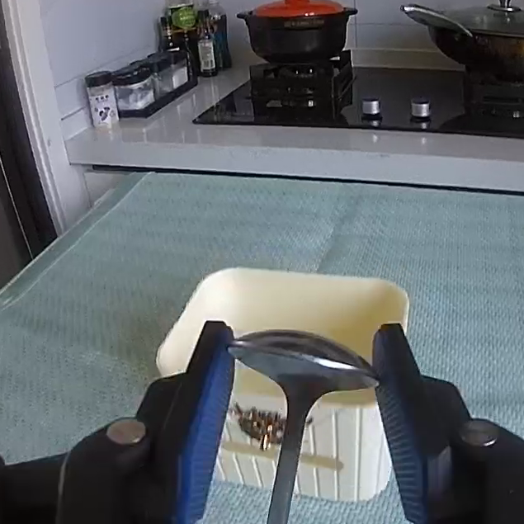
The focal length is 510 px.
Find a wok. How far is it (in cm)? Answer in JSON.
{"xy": [499, 39], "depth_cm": 79.3}
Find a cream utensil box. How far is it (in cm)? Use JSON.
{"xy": [301, 299], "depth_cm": 40.1}
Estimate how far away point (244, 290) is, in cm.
40.8
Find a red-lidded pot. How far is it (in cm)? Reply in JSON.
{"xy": [297, 26], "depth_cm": 94.8}
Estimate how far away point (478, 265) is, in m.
0.59
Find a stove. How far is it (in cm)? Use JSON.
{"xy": [400, 109], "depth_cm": 93.3}
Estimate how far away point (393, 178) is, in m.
0.77
